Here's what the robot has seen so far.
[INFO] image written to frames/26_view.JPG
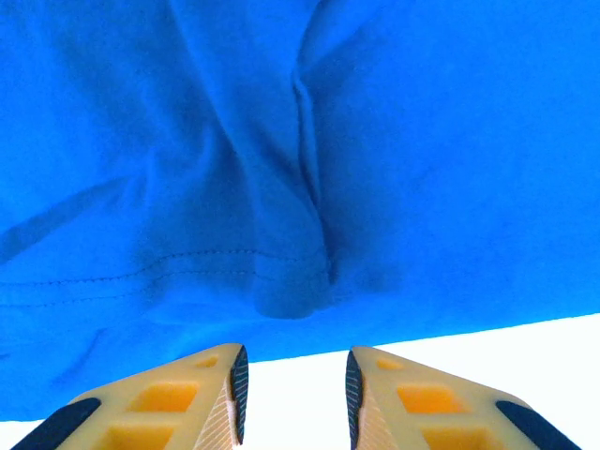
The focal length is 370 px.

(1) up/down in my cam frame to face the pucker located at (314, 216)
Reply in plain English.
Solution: Move the hand up.
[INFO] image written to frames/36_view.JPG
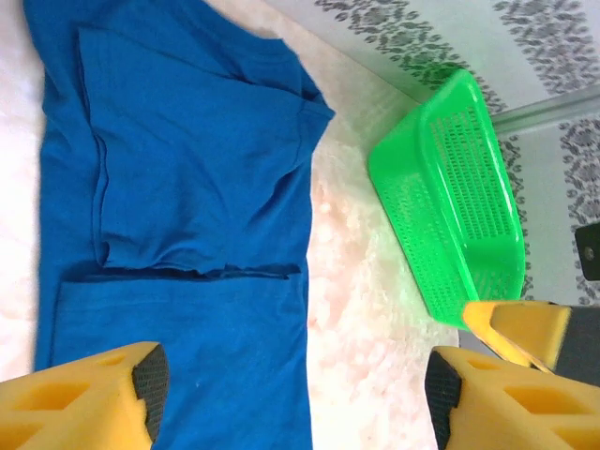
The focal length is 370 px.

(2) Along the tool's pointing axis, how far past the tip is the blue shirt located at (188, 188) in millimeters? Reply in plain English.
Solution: 206 millimetres from the fingertips.
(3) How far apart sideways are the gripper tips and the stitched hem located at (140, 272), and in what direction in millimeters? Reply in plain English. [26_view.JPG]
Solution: It's 47 millimetres to the left.
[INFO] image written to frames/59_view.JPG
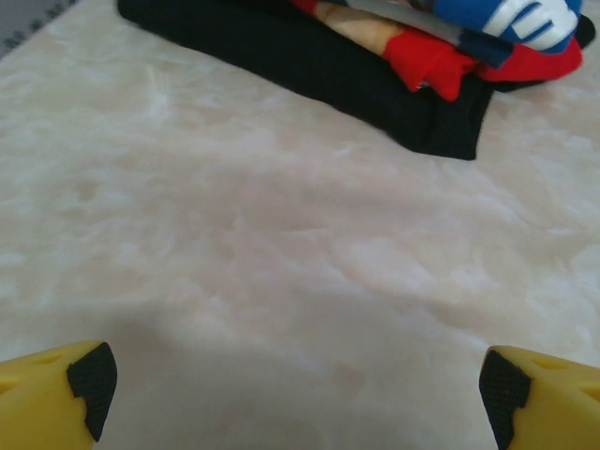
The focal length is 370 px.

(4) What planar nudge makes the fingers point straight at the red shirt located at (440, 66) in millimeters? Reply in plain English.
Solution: 71 millimetres to the right and 65 millimetres up, roughly.
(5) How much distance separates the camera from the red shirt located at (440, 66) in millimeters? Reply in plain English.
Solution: It's about 181 millimetres away.
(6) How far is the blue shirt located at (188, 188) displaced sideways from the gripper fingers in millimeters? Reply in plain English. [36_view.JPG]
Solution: Best guess: 85 millimetres to the left.
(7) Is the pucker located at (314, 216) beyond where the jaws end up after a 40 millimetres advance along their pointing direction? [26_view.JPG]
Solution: No.
